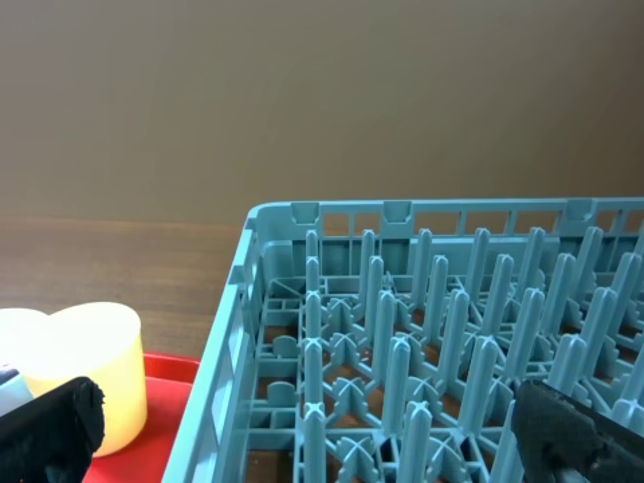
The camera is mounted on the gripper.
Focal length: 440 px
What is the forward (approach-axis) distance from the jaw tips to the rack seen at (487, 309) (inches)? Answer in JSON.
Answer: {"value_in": 9.8}
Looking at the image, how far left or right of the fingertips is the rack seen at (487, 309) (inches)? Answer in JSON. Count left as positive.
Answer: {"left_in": -6.2}
